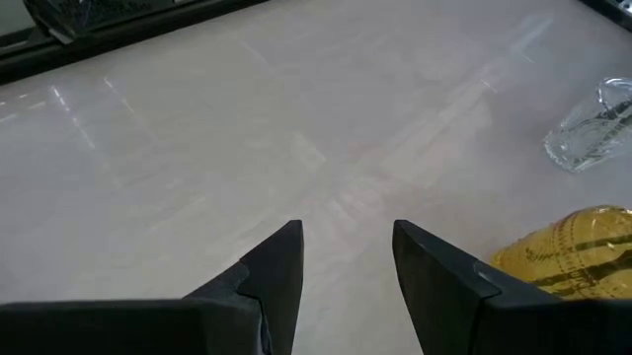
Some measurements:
The point at (388, 56) is at a depth of 40.9 centimetres.
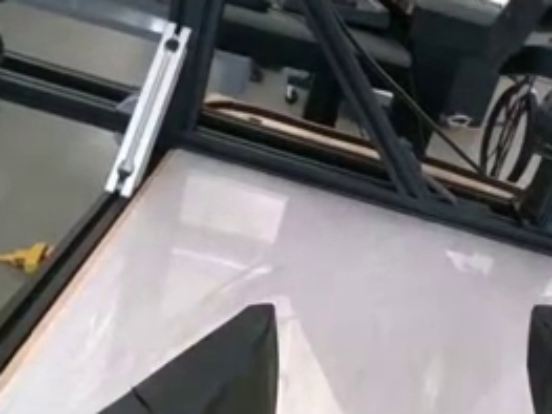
The point at (198, 68) is at a depth of 57.6 centimetres.
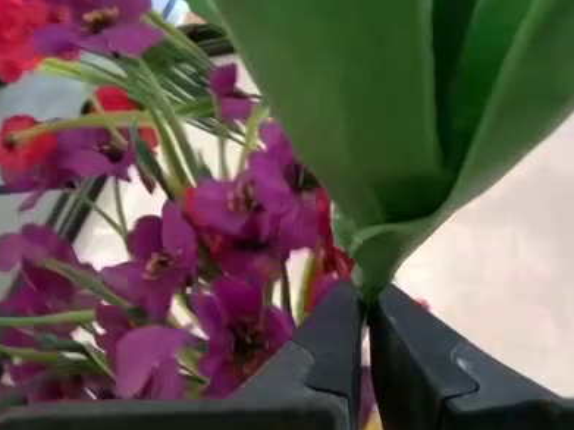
The point at (386, 134) is at a depth of 7.3 centimetres.
